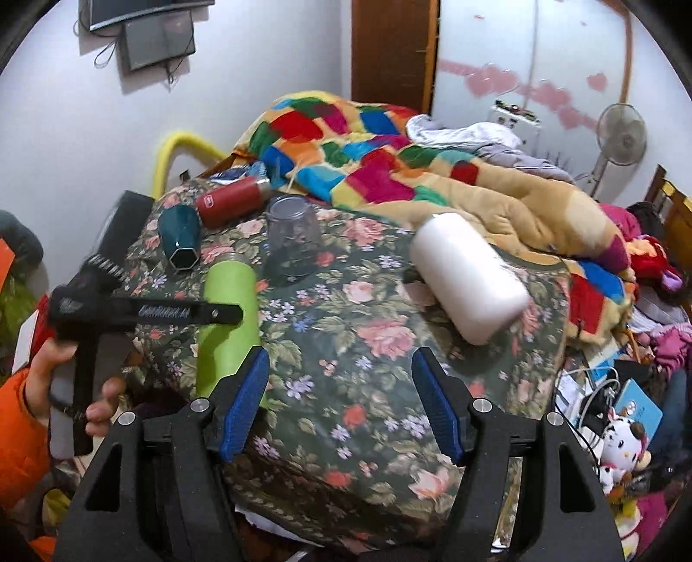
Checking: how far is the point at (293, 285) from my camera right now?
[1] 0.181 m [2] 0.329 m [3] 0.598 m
2

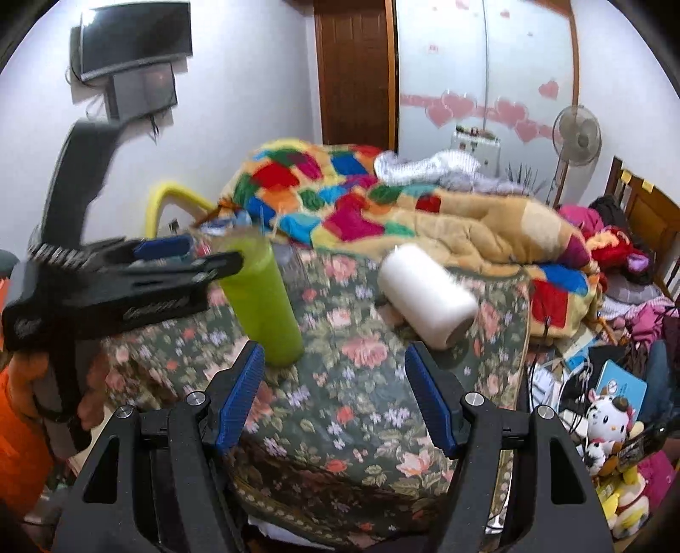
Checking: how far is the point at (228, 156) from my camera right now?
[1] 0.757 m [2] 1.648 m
2

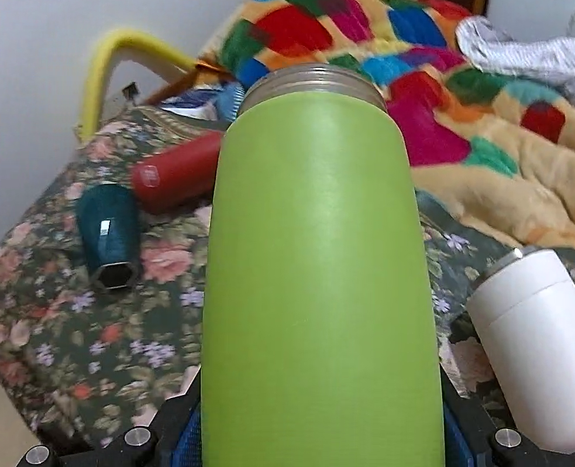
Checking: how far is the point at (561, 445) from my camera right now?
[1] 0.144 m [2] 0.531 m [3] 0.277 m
1

